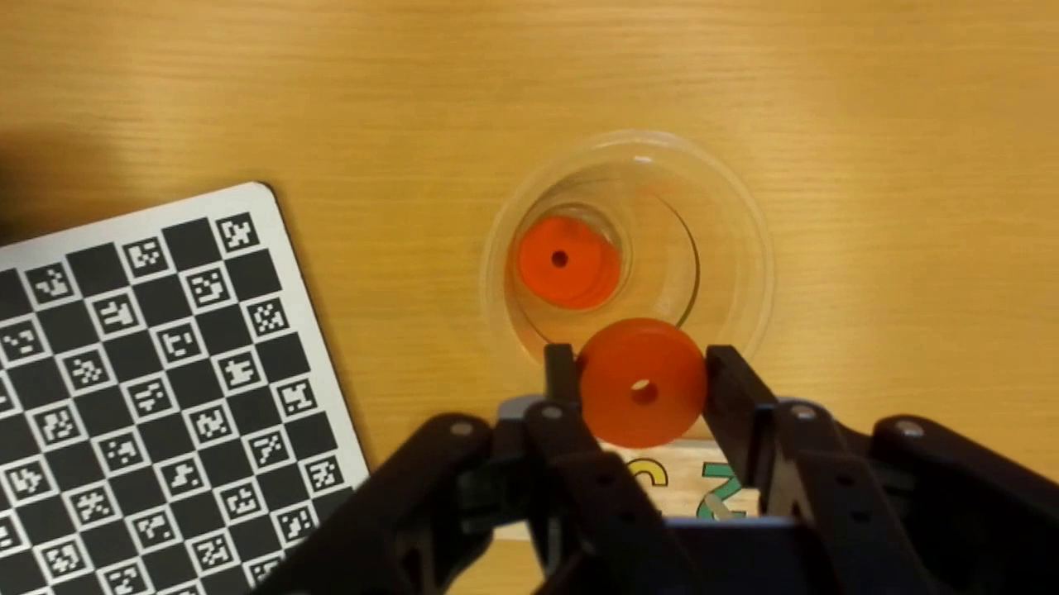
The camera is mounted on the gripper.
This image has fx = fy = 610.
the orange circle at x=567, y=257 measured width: 2.0 inches
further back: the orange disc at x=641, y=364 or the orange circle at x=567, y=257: the orange circle
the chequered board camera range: 11.0 inches
